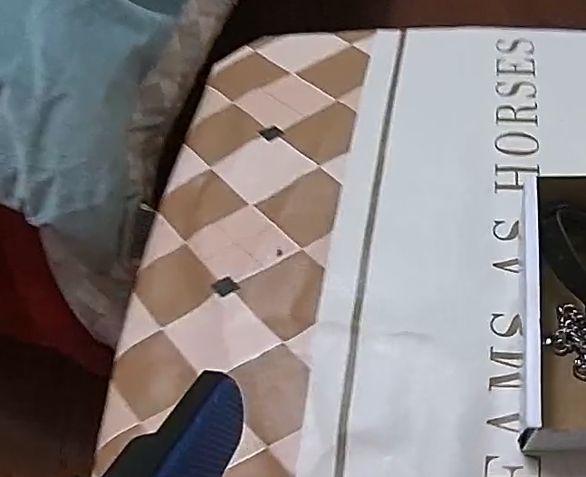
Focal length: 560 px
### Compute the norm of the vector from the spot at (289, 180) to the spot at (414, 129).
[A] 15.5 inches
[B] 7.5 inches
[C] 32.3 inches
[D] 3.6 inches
D

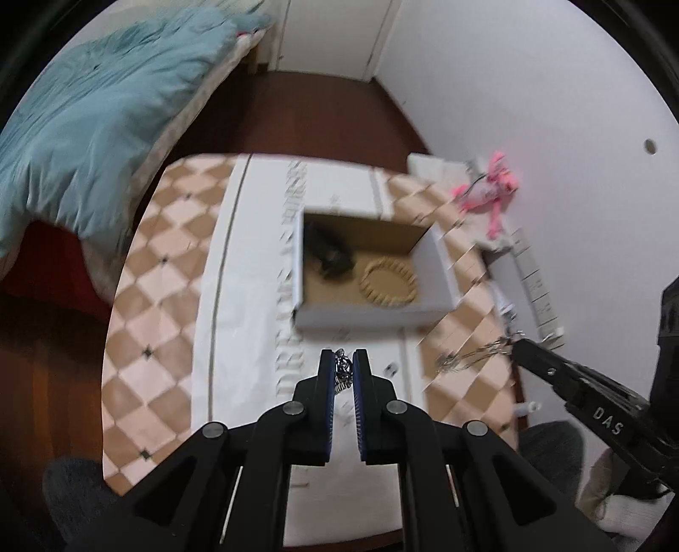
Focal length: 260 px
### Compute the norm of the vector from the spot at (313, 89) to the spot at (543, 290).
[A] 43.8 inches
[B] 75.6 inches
B

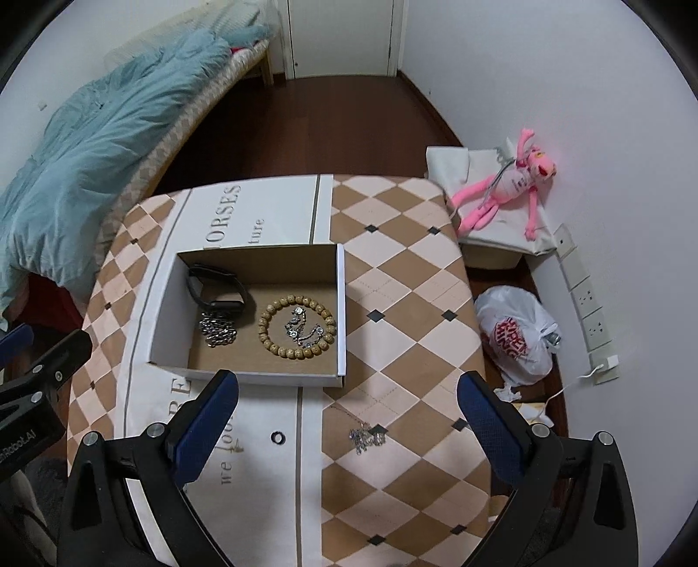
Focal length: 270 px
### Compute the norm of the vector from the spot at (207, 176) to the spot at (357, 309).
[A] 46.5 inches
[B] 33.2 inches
A

